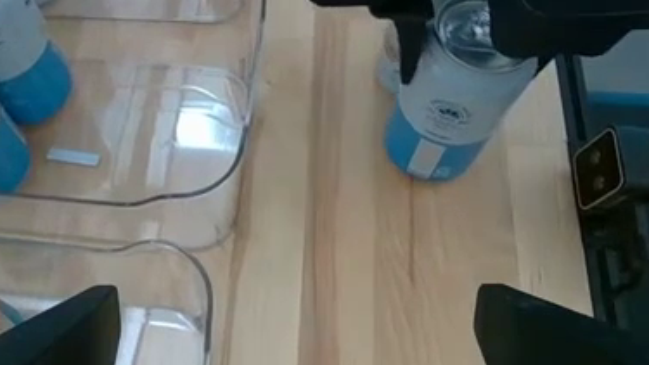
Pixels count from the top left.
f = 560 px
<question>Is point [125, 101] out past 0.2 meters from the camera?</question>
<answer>Yes</answer>
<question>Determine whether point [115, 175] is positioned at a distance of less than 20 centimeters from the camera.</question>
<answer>No</answer>
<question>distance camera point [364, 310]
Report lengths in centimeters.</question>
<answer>Roughly 36.0 centimeters</answer>
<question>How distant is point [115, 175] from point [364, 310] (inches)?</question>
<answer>Roughly 7.7 inches</answer>
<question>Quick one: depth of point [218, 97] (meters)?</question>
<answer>Roughly 0.422 meters</answer>
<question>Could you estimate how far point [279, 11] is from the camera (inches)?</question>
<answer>Roughly 18.2 inches</answer>
